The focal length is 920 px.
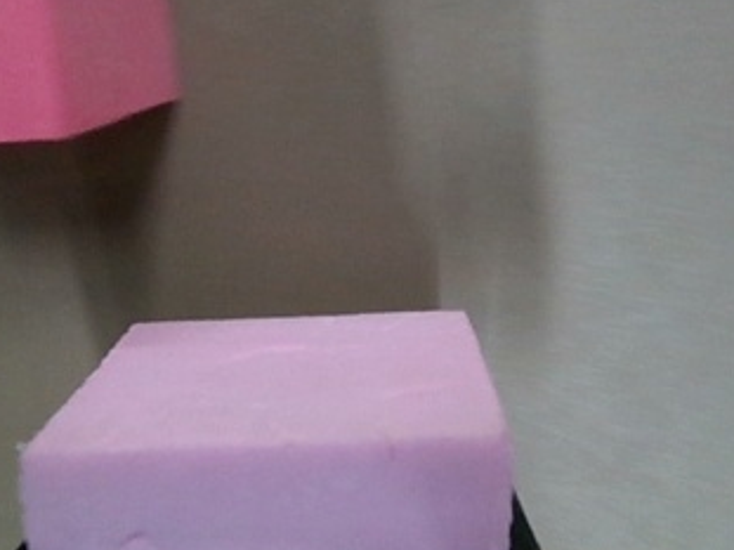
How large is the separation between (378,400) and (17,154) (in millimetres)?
103

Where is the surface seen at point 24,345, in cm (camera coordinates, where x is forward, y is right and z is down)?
(19.6, -7.3, 1.5)

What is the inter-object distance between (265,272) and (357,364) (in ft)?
0.188

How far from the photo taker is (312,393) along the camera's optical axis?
127 mm

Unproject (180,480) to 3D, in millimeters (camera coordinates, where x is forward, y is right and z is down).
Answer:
(112, -22, 24)

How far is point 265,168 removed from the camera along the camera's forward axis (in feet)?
0.608

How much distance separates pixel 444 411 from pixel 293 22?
0.303 ft

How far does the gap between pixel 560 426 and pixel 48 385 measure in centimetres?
10.9

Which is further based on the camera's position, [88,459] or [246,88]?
[246,88]

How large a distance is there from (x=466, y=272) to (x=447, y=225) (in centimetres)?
1.1

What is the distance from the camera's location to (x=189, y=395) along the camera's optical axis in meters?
0.127

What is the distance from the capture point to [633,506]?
0.200 meters

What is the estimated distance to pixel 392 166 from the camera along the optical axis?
0.604ft

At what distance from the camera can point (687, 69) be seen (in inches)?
6.87

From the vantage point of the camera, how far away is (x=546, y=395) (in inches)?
7.66

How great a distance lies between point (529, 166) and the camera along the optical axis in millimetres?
182

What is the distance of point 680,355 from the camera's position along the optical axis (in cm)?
19.0

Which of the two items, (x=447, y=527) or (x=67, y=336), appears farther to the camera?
(x=67, y=336)

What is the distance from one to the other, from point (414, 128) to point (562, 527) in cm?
9.1

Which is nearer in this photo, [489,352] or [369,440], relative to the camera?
[369,440]

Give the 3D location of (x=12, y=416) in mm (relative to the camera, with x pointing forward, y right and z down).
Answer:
(200, -77, 30)
